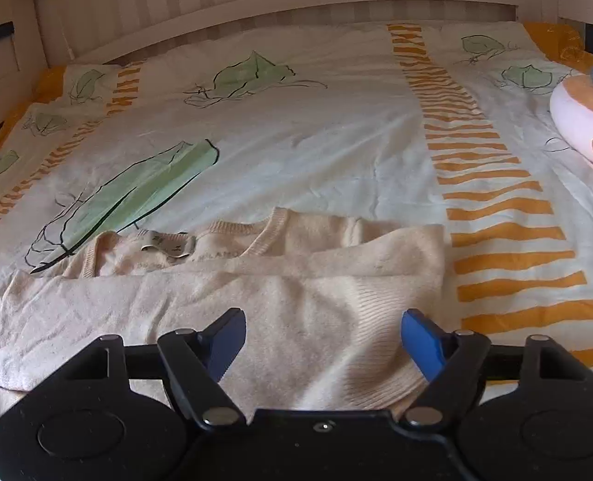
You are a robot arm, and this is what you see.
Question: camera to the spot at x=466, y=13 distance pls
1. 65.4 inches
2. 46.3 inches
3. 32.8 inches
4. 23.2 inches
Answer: 3

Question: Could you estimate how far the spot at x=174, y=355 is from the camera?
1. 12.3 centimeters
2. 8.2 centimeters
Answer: 2

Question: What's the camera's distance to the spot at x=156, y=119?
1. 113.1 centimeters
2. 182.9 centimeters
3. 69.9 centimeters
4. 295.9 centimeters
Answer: 3

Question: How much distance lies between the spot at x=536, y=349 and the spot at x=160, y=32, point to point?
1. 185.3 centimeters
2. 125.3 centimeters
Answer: 2

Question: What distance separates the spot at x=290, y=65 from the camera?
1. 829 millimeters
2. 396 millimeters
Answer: 1

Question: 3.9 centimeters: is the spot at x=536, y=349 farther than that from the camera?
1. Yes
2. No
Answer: 1

